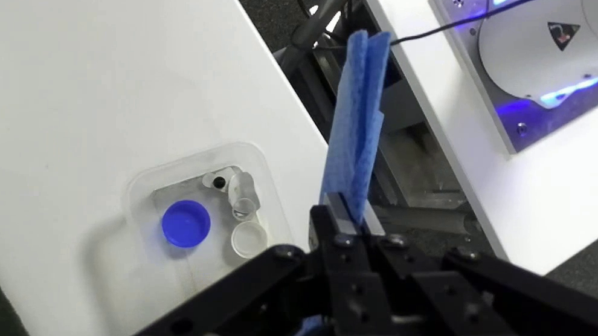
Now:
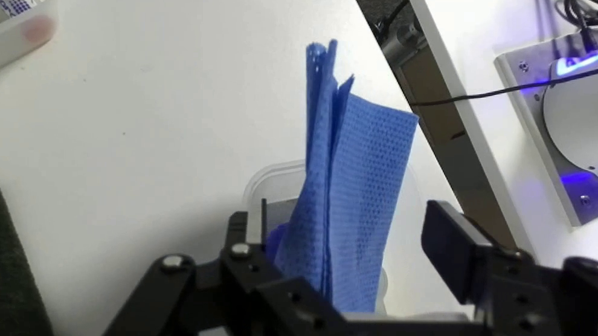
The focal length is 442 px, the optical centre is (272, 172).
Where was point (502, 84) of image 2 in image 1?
[437, 23]
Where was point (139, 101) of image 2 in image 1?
[55, 136]
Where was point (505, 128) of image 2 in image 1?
[440, 68]
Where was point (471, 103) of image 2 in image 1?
[403, 47]
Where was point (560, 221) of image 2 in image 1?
[498, 150]
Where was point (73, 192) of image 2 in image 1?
[17, 218]
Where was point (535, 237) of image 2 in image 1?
[471, 171]
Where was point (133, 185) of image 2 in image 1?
[62, 205]
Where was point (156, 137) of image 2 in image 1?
[74, 163]
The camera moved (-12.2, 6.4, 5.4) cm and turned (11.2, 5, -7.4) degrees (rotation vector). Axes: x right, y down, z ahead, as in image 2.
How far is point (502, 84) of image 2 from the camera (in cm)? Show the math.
Match in image 1: (437, 23)
Lens distortion: small
Without the rotation = (437, 23) rotated by (-11.2, -5, 7.4) degrees = (400, 135)
Disparity in x = 400 - 502 = -102 px
Pixels from centre = 400 - 272 = 128 px
Depth = (focal length × move right - pixels from centre × move ahead) / disparity = (442 × (-12.2) - 128 × 5.4) / (-102) = (-5392.4 - 691.2) / (-102) = -6083.6 / (-102) = 59.6 cm
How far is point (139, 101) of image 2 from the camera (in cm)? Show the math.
Match in image 1: (55, 136)
Lens distortion: small
Without the rotation = (55, 136) rotated by (-11.2, -5, 7.4) degrees = (7, 191)
Disparity in x = 7 - 139 = -132 px
Pixels from centre = 7 - 272 = -265 px
Depth = (focal length × move right - pixels from centre × move ahead) / disparity = (442 × (-12.2) - (-265) × 5.4) / (-132) = (-5392.4 - (-1431)) / (-132) = -3961.4 / (-132) = 30.0 cm
